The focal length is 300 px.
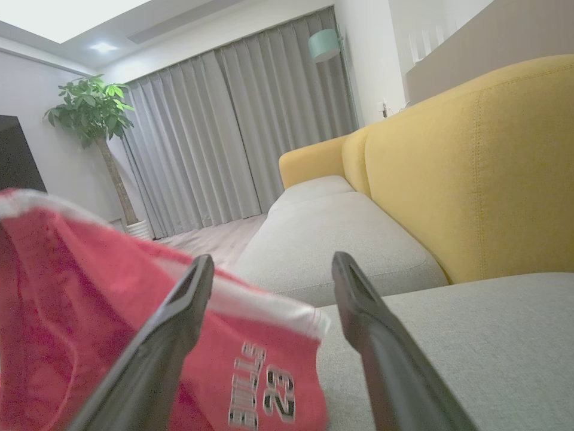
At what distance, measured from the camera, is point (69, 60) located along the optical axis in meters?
3.23

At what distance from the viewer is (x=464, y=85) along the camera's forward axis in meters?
0.63

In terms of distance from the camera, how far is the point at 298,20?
354.3cm

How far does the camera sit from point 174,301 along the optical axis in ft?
0.28

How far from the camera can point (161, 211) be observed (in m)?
4.10

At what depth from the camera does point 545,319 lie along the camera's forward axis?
0.34m

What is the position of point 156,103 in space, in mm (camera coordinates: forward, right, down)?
(3802, -1689, -1446)

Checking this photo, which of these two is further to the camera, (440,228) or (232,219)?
(232,219)

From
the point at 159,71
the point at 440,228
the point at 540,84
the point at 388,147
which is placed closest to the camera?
the point at 540,84

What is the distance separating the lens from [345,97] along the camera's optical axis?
3.68m

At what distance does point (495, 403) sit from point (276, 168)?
3.74 meters

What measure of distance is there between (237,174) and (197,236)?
3.229 ft

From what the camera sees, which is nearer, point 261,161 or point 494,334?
point 494,334

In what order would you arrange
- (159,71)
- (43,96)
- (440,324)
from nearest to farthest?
(440,324), (43,96), (159,71)

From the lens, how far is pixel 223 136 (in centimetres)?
384.7

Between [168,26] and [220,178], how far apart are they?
1.80 metres

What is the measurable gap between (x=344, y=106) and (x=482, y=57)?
9.342ft

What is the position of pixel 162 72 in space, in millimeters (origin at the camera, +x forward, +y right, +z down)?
(3723, -1568, -1790)

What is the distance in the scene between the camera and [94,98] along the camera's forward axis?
2.99m

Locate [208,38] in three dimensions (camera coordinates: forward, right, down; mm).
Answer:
(3541, -928, -2073)

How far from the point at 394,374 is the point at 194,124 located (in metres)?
4.15

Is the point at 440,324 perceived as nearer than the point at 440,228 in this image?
Yes

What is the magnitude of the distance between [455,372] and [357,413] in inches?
4.22
